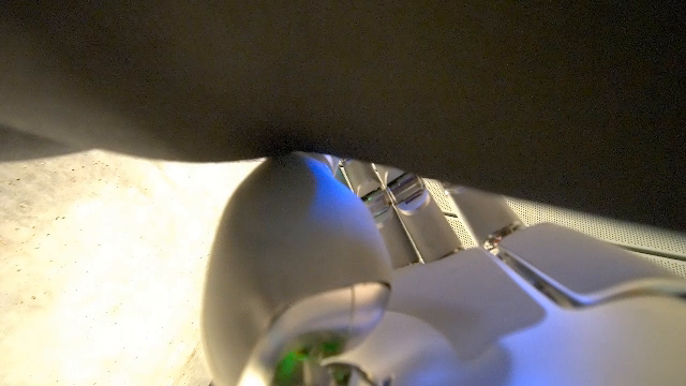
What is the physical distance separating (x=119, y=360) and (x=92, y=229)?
39.2 cm

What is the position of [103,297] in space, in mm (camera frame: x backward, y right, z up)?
(-678, -686, -243)

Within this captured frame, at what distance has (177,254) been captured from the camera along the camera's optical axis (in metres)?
0.840

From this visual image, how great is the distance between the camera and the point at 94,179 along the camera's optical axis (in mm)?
626

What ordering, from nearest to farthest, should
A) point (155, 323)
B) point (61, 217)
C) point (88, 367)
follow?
point (61, 217)
point (88, 367)
point (155, 323)

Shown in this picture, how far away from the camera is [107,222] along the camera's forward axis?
0.662m

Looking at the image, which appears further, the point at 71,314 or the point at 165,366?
the point at 165,366

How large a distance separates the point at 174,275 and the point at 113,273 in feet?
0.561

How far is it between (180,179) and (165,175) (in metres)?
0.047

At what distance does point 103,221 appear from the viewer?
65.4 cm

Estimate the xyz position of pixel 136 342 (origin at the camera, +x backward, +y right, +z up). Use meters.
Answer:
(-0.765, -0.668, -0.407)

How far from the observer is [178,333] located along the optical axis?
0.885 m

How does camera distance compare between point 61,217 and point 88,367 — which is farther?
point 88,367

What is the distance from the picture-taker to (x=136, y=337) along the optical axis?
763 millimetres

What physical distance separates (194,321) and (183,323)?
4.3 centimetres

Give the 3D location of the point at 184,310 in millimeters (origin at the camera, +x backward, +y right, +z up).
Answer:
(-892, -598, -364)

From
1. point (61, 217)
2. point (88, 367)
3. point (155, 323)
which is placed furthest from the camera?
point (155, 323)

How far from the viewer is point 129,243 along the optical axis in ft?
2.335

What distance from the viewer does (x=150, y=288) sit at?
2.558 feet

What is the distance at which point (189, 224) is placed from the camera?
0.857 m

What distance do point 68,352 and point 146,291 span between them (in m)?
0.195

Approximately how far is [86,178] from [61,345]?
0.403 meters

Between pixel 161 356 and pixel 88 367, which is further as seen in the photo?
pixel 161 356
